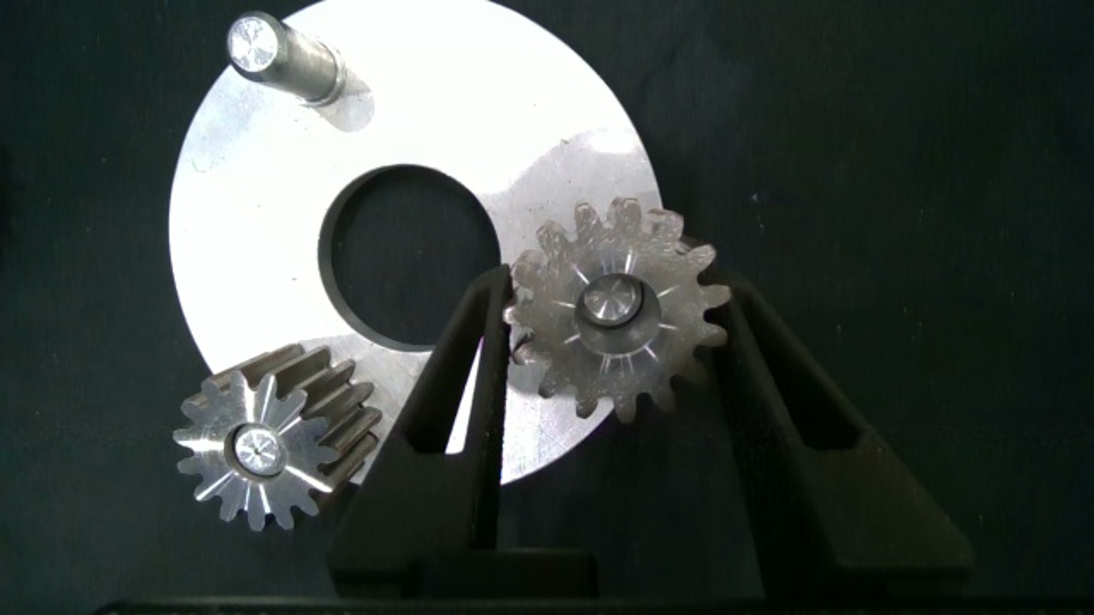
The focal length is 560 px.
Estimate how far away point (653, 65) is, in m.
0.142
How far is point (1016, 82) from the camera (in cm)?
13.6
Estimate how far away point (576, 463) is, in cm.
16.3
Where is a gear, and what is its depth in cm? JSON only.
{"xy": [612, 299], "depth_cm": 10.4}
